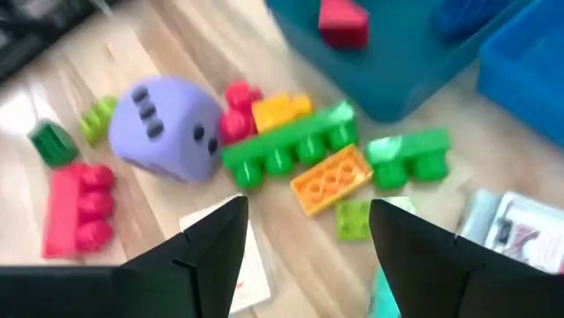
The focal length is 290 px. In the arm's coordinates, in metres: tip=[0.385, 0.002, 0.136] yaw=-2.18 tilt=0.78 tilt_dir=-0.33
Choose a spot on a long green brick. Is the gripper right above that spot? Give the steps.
Long green brick: at (323, 131)
Going straight down, the gripper lands at: (342, 247)
Offset right in the image ~ -0.007 m
Offset up in the image ~ 0.096 m
Image right, in the arm's axes = (cos(yaw), sin(yaw)) = (cos(-2.18), sin(-2.18)) = (-0.572, -0.820)
Image up, in the arm's axes = (-sin(yaw), cos(yaw)) = (0.820, -0.572)
Move = offset right * image right + offset up * image up = -0.007 * (-0.572, -0.820) + 0.096 * (0.820, -0.572) = (0.083, -0.049) m
Goal = tip + move = (0.385, 0.002) + (0.083, -0.049) = (0.468, -0.047) m
Distance to move = sqrt(0.083**2 + (-0.049)**2) = 0.096 m
Lined up (within 0.02 m)? 0.096 >= 0.02, so no
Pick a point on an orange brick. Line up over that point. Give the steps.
Orange brick: at (341, 173)
Going straight down, the gripper lands at: (342, 247)
Offset right in the image ~ 0.005 m
Offset up in the image ~ 0.058 m
Image right, in the arm's axes = (cos(yaw), sin(yaw)) = (cos(-2.18), sin(-2.18)) = (-0.572, -0.820)
Image up, in the arm's axes = (-sin(yaw), cos(yaw)) = (0.820, -0.572)
Move = offset right * image right + offset up * image up = 0.005 * (-0.572, -0.820) + 0.058 * (0.820, -0.572) = (0.045, -0.037) m
Goal = tip + move = (0.385, 0.002) + (0.045, -0.037) = (0.430, -0.035) m
Distance to move = sqrt(0.045**2 + (-0.037)**2) = 0.058 m
Lined up before moving (within 0.02 m)? 0.058 >= 0.02, so no
